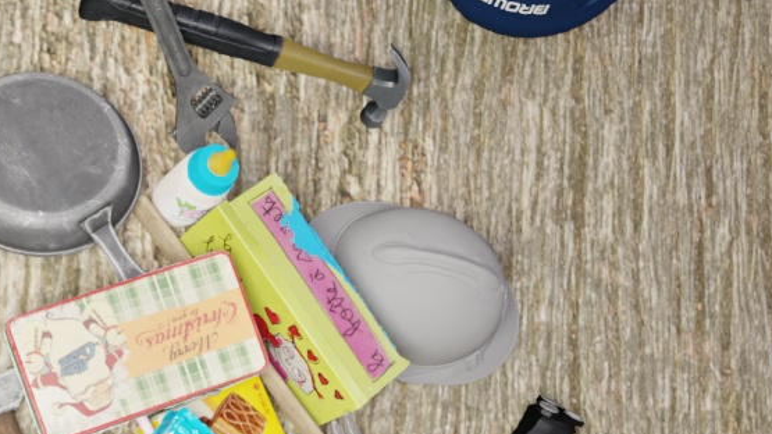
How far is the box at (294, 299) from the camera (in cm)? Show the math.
Edges: (223, 201), (370, 401)
Actual size ≈ 22.8 cm
Size in the image = √((370 − 223)² + (401 − 201)²) = 248 px
Focal length ≈ 1280 px
Distance from the camera = focal length × actual size / size in the image = 1280 × 22.8 / 248 = 117.7 cm
